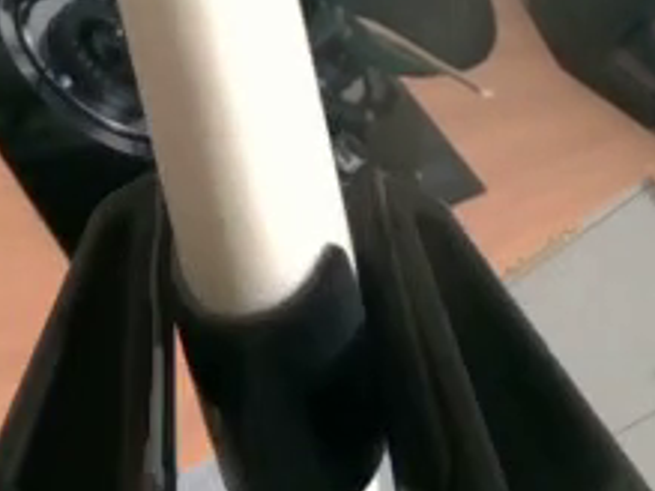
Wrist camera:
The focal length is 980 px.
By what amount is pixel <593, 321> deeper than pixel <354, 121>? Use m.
0.70 m

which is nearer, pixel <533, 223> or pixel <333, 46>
Pixel <333, 46>

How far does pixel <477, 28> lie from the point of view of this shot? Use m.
1.22 m

